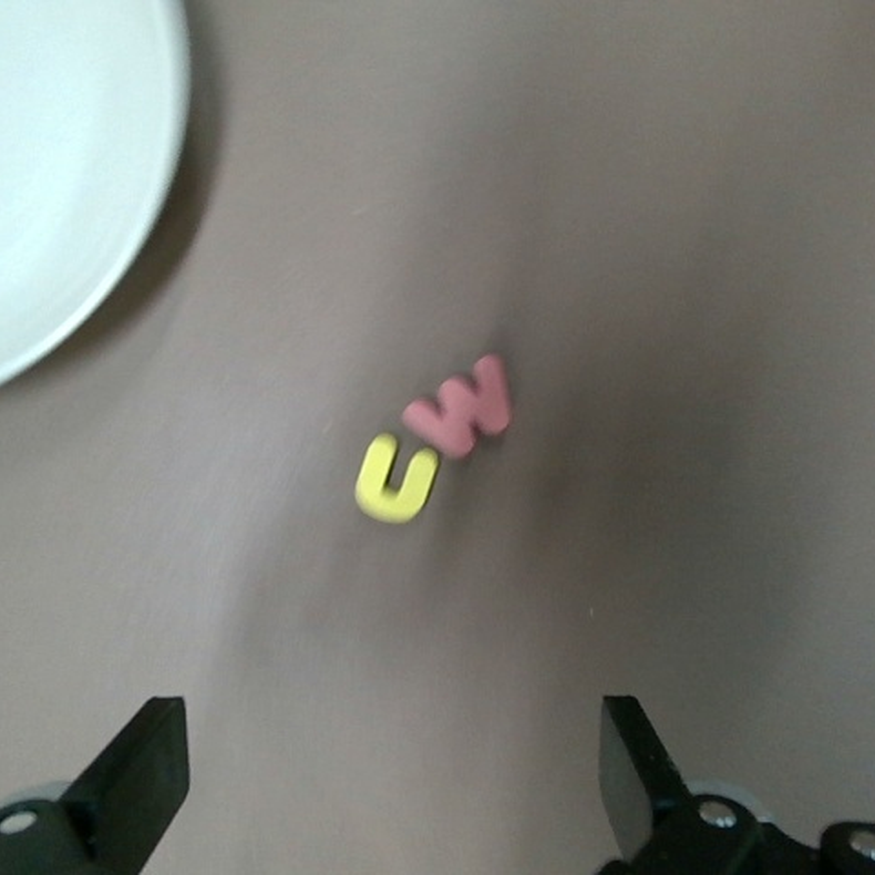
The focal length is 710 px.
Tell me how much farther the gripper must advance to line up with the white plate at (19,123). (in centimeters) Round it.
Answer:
7 centimeters
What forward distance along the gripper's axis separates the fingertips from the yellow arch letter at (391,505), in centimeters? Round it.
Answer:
7 centimeters
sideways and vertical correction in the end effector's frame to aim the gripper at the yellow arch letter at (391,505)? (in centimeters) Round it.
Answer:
1 centimeter to the left, then 4 centimeters up
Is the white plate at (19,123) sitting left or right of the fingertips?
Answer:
Left
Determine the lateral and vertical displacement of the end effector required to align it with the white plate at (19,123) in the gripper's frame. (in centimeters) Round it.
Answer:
12 centimeters left, 16 centimeters up
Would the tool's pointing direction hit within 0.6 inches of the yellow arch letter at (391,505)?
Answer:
No
